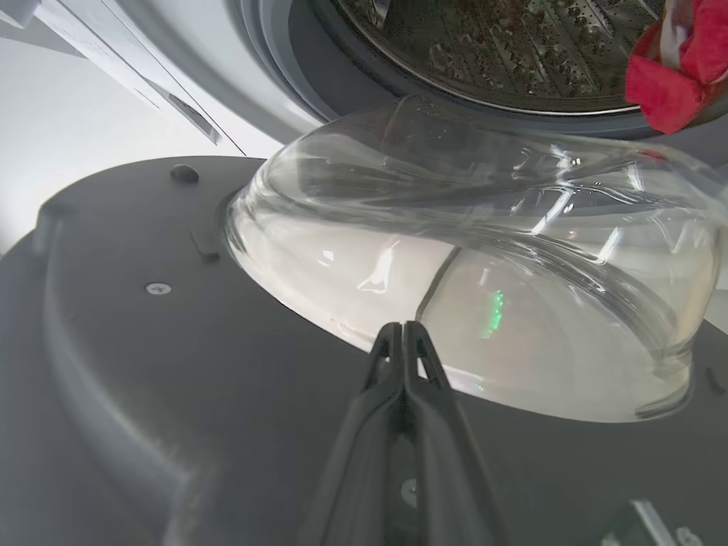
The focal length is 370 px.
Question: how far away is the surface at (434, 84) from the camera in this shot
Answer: Estimated at 0.328m.

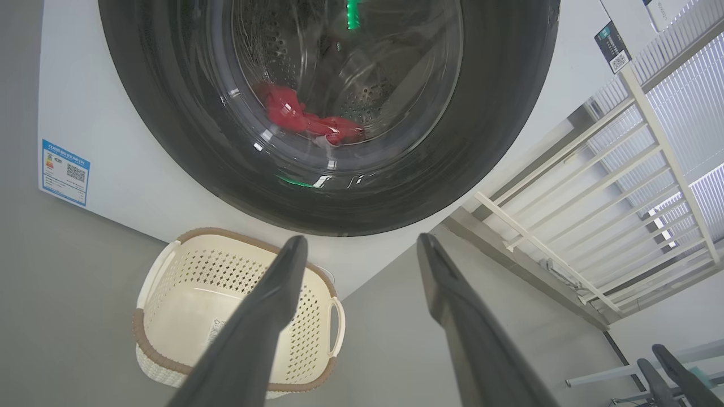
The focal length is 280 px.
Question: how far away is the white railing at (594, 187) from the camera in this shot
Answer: Estimated at 1.549m.

